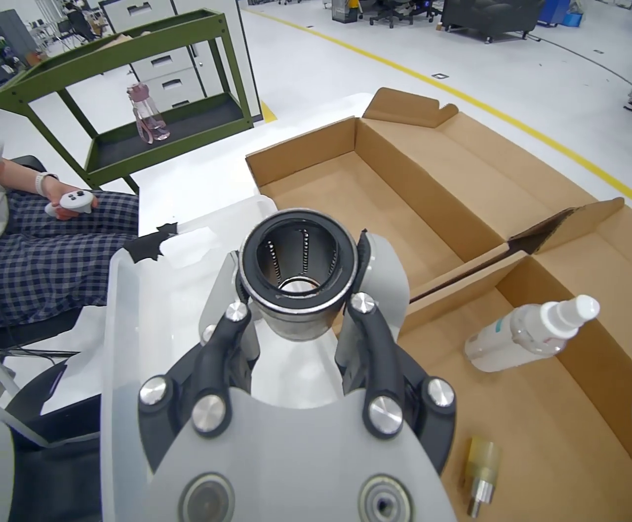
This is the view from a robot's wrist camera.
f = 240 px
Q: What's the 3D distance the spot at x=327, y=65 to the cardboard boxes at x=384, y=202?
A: 277.2 cm
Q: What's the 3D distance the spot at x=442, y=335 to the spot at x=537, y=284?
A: 10.9 cm
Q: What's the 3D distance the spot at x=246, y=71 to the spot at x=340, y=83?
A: 89.6 cm
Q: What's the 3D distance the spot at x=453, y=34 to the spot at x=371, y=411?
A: 422.0 cm
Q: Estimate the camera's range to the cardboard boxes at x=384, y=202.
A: 37.5 cm
